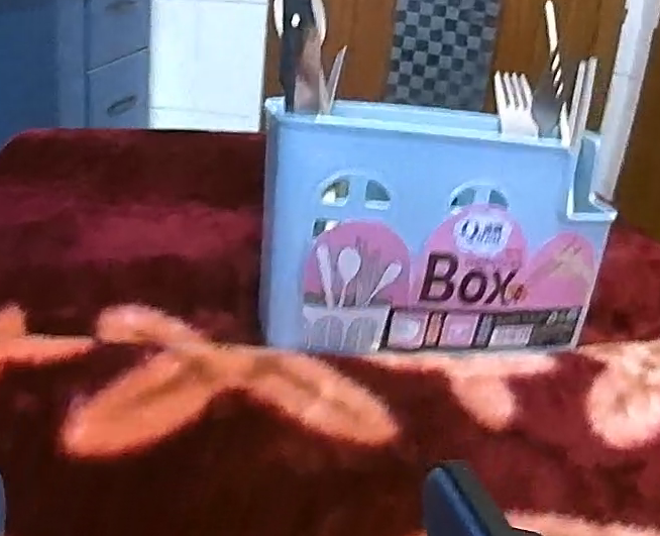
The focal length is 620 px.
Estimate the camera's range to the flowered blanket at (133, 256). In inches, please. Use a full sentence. Measured from the camera, the flowered blanket at (133, 256) is 13.9 in away.
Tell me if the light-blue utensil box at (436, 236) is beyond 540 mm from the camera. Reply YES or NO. NO
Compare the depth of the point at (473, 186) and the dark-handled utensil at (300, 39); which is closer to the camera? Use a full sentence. Between the point at (473, 186) and the dark-handled utensil at (300, 39), the one that comes first in depth is the dark-handled utensil at (300, 39).
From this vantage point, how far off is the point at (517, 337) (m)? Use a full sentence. In this image, the depth of the point at (517, 337) is roughly 0.330 m.
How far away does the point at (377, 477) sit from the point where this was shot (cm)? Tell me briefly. The point at (377, 477) sits 23.2 cm from the camera.
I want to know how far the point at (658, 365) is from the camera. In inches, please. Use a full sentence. The camera sees the point at (658, 365) at a depth of 13.1 in.
